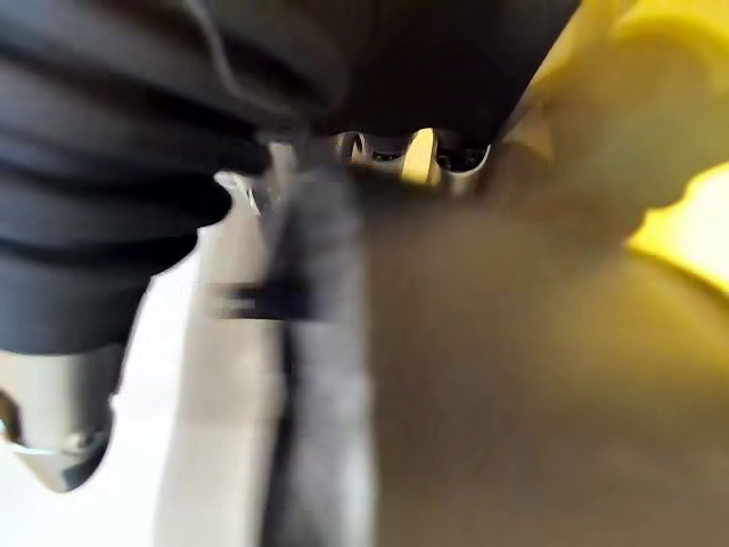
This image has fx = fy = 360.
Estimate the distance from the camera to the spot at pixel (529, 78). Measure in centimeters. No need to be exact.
12
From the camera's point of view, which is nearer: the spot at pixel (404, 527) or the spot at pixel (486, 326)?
spot at pixel (404, 527)
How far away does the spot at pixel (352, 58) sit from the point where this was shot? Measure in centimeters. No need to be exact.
7
